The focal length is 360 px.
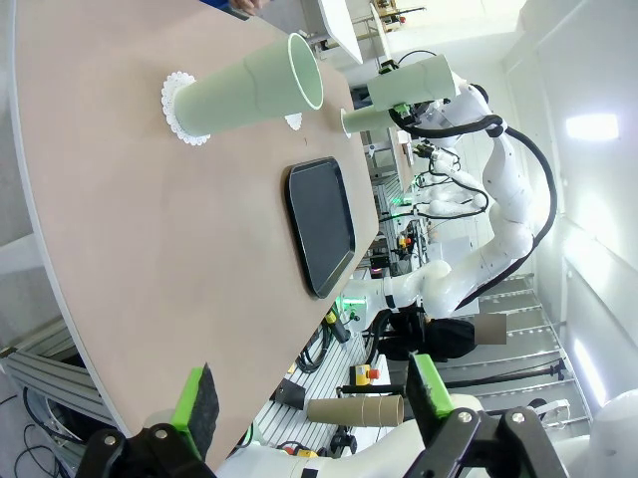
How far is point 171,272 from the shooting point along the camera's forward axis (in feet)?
1.169

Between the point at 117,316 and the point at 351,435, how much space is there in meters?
0.967

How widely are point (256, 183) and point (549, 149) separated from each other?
455.1 cm

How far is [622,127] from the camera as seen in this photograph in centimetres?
214.4

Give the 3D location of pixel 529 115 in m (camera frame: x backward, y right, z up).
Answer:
(-4.136, 2.849, 1.762)

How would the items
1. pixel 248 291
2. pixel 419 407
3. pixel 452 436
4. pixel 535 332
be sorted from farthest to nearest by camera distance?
1. pixel 535 332
2. pixel 248 291
3. pixel 419 407
4. pixel 452 436

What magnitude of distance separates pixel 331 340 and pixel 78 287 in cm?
94.5

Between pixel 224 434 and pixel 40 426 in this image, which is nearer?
pixel 224 434

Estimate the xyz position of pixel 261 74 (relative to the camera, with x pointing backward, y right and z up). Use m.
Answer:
(-0.328, -0.058, 0.168)

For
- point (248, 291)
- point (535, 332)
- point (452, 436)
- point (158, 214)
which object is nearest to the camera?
point (452, 436)

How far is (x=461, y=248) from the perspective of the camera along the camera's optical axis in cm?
276.5

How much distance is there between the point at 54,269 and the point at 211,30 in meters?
0.415

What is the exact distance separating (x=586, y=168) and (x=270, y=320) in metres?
3.888

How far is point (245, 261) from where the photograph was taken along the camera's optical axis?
490 mm

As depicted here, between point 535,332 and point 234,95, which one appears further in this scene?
point 535,332

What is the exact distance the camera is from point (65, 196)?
0.244 metres

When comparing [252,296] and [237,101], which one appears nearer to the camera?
[237,101]

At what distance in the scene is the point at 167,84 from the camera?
370mm

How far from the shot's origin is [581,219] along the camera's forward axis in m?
3.340

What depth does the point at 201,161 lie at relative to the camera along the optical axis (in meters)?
0.423

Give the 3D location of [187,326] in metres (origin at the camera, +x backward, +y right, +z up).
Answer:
(-0.368, -0.143, -0.089)

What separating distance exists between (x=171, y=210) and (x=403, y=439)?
0.465 metres

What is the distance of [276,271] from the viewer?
57.0 centimetres
